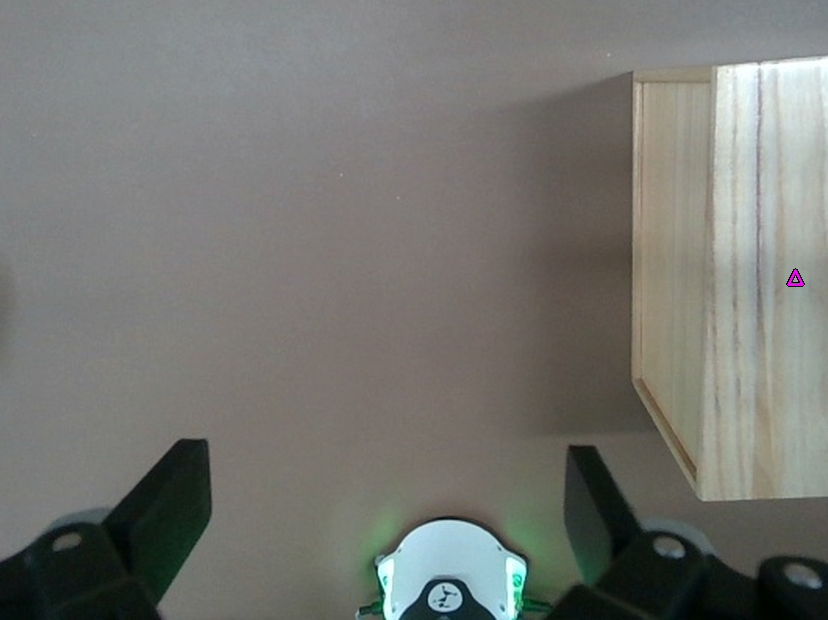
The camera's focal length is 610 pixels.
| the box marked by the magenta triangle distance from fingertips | 40 centimeters |
